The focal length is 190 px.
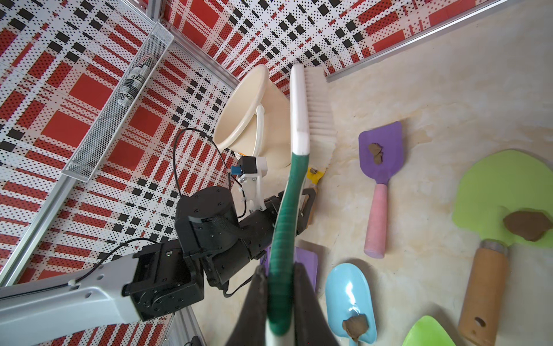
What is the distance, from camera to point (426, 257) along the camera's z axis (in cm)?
23.9

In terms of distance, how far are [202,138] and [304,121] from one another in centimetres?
68.2

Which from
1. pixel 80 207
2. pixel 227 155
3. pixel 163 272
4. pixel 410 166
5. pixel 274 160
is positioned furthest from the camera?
pixel 227 155

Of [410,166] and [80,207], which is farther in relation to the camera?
[80,207]

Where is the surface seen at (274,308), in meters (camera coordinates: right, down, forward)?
(-0.001, 0.049, 0.074)

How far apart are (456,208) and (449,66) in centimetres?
22.5

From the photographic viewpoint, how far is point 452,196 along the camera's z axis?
0.244m

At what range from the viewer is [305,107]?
130 mm

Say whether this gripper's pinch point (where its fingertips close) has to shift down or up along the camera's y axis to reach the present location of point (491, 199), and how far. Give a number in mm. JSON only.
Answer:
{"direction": "up", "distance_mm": 20}

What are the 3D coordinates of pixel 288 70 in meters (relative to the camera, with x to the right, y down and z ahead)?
(0.033, -0.315, 0.658)

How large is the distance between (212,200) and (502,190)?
1.082ft

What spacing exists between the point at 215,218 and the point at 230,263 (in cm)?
7.7

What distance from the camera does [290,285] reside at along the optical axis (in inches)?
3.13

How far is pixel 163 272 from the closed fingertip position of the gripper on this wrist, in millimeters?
218

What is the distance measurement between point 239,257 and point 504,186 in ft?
1.062

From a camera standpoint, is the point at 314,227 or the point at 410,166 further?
the point at 314,227

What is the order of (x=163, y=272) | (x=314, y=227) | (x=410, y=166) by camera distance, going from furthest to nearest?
(x=314, y=227) > (x=410, y=166) > (x=163, y=272)

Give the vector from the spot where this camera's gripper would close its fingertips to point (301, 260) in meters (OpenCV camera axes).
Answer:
(0.043, 0.104, 0.258)

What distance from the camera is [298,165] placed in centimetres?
11.2

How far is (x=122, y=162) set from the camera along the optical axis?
22.89 inches

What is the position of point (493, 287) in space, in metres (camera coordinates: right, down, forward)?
(0.196, 0.100, 0.176)

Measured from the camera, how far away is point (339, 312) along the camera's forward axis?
279 millimetres

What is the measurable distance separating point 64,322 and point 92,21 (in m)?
0.680

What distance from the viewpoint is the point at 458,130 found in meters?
0.269

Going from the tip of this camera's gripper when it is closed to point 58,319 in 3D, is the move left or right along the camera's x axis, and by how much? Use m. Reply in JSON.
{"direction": "left", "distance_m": 0.244}

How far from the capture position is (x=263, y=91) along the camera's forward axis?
0.385 metres

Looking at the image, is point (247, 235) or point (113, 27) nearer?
point (247, 235)
